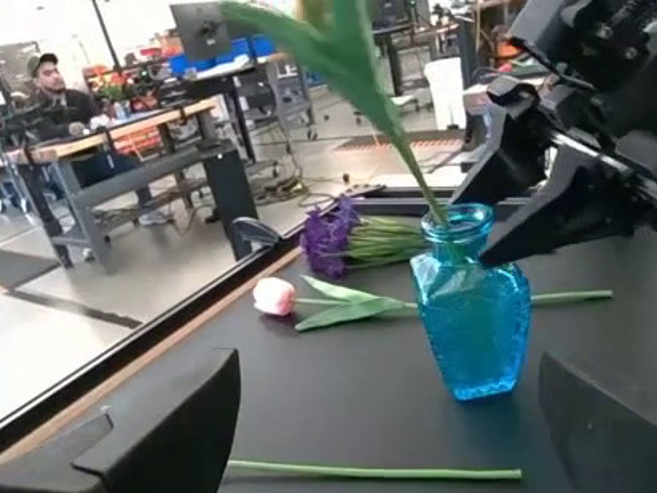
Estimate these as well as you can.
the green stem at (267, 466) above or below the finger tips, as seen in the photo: Below.
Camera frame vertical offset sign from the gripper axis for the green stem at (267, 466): Down.
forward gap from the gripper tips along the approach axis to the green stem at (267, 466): 18.5 centimeters.
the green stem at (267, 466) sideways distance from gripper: 6.6 centimeters left.
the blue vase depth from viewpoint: 30.8 centimeters.
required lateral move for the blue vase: Right.
